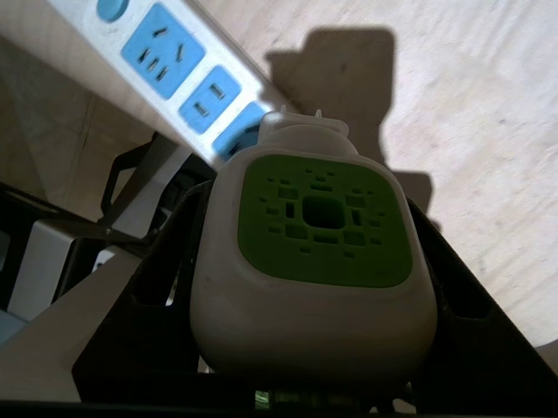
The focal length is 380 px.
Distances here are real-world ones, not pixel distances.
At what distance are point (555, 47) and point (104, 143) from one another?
109.5 centimetres

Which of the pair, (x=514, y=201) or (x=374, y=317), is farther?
(x=514, y=201)

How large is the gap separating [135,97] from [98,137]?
96.9 cm

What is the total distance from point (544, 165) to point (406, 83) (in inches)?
3.46

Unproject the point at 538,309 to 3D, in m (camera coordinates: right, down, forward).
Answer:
(0.151, 0.059, 0.225)

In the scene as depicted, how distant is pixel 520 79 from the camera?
20.2 cm

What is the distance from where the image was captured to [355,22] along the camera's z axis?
0.672ft

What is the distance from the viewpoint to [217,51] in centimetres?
19.6

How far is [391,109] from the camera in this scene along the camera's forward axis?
0.702 ft

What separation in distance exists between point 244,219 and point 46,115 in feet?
4.05

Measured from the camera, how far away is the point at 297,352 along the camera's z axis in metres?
0.07

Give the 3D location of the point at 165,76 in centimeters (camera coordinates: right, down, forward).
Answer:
(-6.2, -7.2, 20.3)

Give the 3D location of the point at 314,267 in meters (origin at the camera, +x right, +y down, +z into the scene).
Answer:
(0.007, 0.012, 0.077)

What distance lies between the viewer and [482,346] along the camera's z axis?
0.08 m

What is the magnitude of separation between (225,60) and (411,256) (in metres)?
0.15

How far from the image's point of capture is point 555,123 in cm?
20.5

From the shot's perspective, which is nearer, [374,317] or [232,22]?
[374,317]

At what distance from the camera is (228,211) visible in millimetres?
85

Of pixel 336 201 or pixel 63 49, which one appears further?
pixel 63 49

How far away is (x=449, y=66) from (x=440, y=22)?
2.3 centimetres

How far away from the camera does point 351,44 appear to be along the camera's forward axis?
20.8 centimetres
